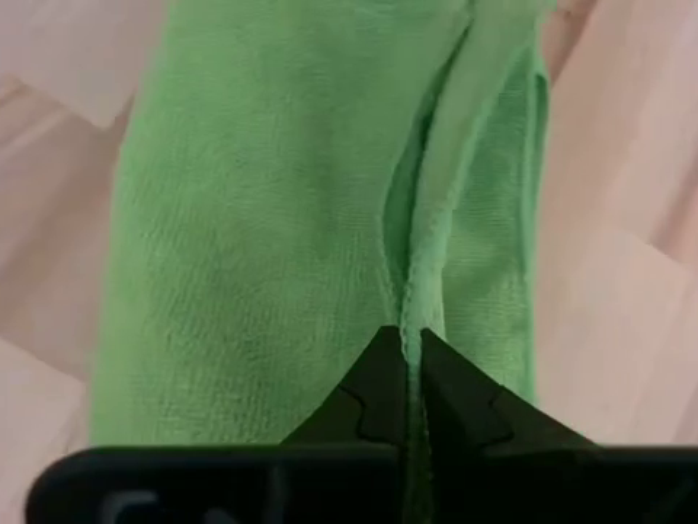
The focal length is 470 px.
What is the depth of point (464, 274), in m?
0.152
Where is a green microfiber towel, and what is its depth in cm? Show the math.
Pixel: (330, 166)
Opposite edges: (112, 221), (534, 221)
Size in pixels = 534 - 112 = 422 px
Real size ≈ 14.6 cm
Depth = focal length * real size / size in pixels = 470 * 14.6 / 422 = 16.3 cm
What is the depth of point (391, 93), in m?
0.179
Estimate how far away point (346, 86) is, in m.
0.180
